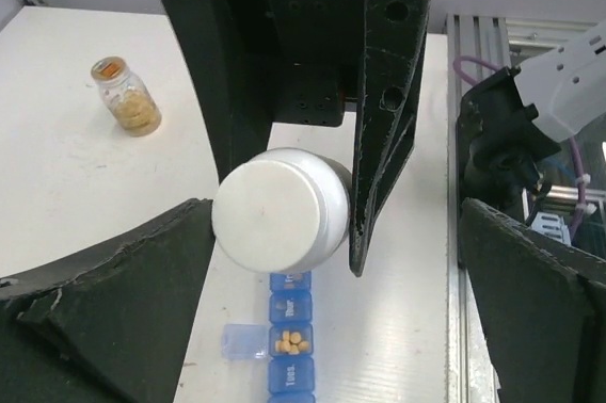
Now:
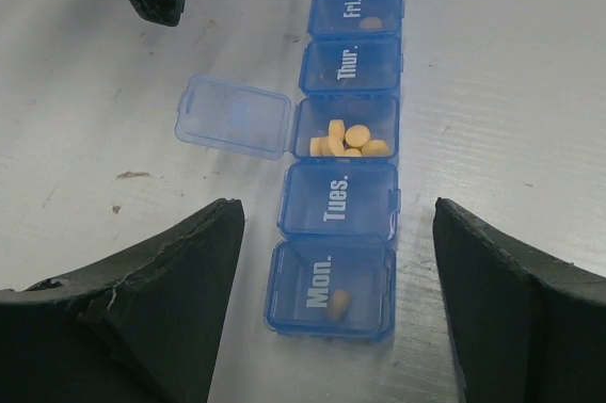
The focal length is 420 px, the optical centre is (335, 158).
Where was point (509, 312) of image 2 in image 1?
on the gripper
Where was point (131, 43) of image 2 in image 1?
hidden
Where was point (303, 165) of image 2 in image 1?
[275, 360]
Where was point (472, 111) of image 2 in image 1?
[344, 319]
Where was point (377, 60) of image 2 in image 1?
[302, 305]
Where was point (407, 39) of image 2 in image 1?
[314, 280]
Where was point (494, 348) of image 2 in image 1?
on the gripper
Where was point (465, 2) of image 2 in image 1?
[340, 258]
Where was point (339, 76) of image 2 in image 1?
[286, 314]
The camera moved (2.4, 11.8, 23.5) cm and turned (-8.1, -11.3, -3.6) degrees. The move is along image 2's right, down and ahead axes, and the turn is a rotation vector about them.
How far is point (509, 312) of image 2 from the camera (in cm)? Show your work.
In image 1: it moves with the camera, so can't triangulate
Depth by eye ≈ 8.2 cm
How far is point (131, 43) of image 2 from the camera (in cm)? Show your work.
In image 1: hidden, so can't triangulate
Depth by eye ≈ 22.4 cm
